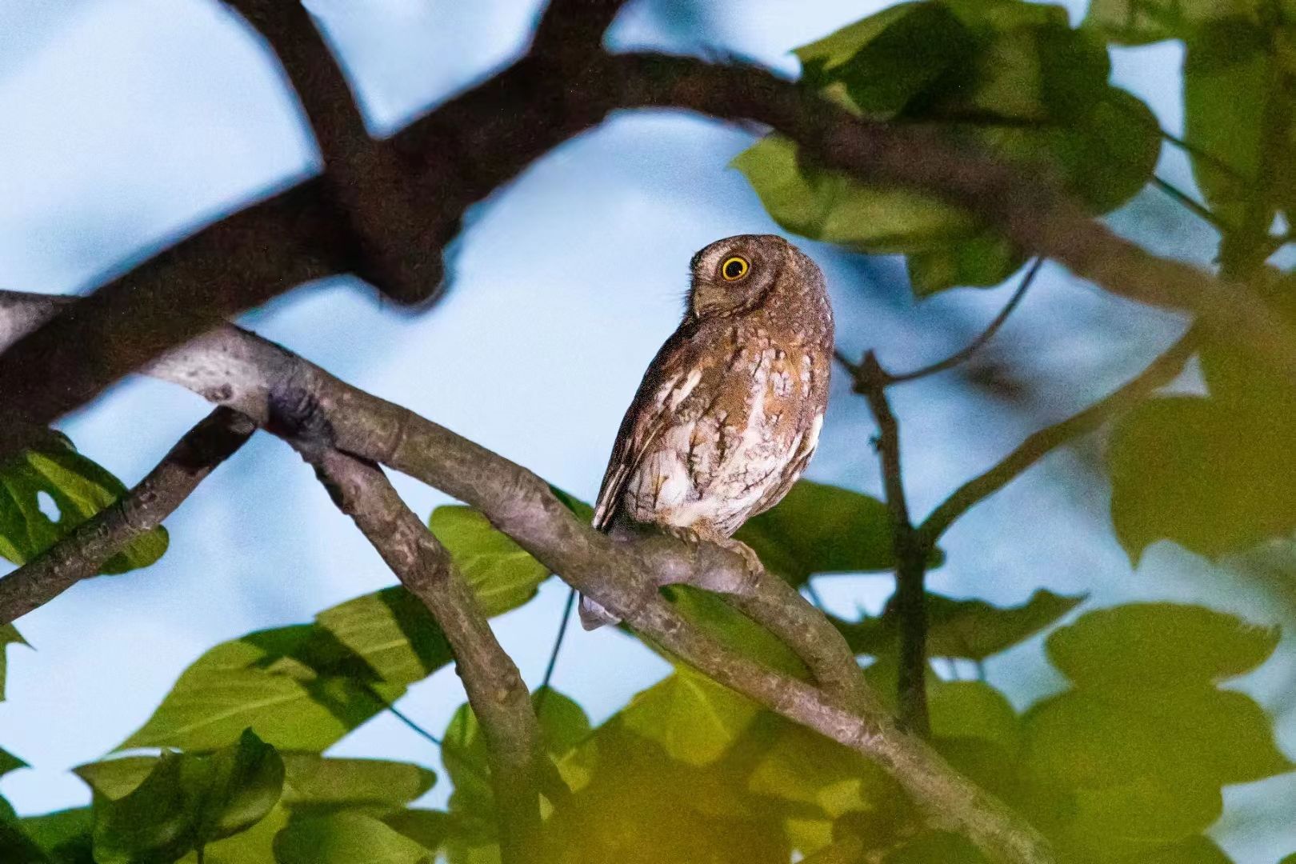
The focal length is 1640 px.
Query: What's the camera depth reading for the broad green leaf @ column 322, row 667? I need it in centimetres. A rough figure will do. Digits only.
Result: 71
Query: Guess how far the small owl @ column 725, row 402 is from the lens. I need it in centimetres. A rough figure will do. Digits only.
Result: 74
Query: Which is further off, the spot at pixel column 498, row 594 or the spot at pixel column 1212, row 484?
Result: spot at pixel column 498, row 594
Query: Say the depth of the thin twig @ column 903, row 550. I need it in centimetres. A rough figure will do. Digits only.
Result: 65
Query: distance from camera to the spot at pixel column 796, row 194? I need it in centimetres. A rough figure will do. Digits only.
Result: 72
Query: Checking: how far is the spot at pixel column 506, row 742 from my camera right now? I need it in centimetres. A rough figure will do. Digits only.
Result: 63
